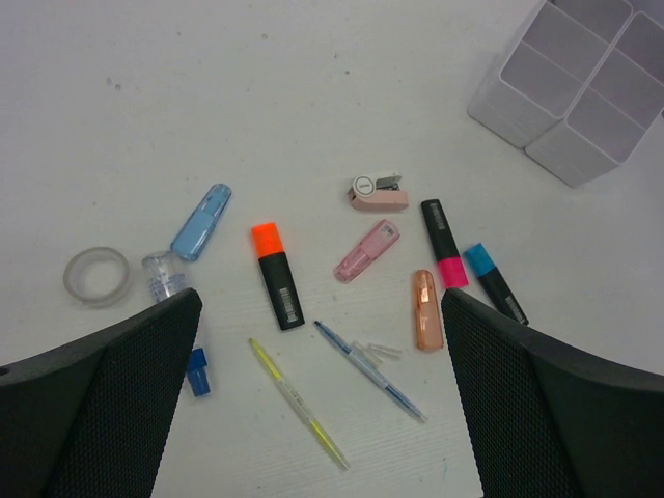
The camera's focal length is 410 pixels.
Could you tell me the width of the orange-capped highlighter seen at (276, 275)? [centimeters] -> 3 cm.
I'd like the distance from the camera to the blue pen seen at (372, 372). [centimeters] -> 39 cm.
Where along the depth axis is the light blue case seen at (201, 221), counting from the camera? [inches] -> 15 in.
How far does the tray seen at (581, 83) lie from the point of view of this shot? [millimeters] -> 474 mm.
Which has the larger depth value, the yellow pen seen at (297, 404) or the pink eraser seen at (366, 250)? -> The pink eraser.
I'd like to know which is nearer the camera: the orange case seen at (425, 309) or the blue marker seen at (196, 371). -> The blue marker.
